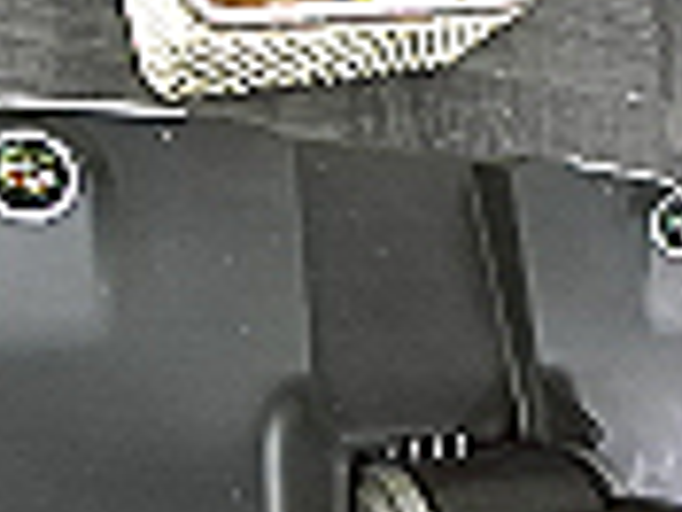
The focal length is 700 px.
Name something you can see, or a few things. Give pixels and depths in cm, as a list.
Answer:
- cream woven basket (321, 34): 63.8 cm

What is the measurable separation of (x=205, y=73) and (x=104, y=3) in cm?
14.5

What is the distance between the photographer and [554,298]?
1.823 feet

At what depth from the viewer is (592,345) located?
1.842 ft

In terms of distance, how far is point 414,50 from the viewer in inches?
28.78

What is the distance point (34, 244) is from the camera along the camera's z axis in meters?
0.41

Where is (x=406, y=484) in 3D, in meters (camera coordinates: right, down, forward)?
(0.038, 0.131, 0.388)

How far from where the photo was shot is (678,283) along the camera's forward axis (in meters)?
0.62

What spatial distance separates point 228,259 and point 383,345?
0.450ft

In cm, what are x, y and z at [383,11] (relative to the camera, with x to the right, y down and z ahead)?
(4.0, -22.0, 64.8)

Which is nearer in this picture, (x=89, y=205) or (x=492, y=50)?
(x=89, y=205)

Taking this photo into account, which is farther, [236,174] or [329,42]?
[329,42]

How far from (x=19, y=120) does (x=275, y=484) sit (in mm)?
264

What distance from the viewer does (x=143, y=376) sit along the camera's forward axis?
413 mm

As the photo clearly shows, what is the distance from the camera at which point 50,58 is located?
2.264 feet

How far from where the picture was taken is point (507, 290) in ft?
1.85

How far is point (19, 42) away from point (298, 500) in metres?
0.51
